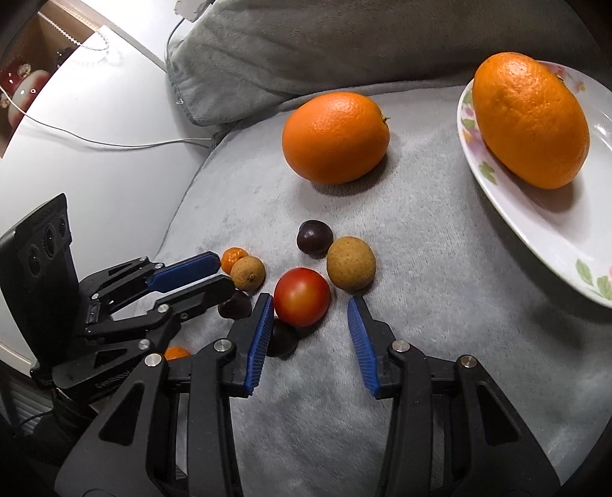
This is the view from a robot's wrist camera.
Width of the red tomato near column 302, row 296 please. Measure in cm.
3.1 centimeters
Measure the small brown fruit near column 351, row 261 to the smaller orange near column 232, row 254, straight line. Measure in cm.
Roughly 10.8 centimeters.
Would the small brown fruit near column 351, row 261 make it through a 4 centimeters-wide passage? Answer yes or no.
Yes.
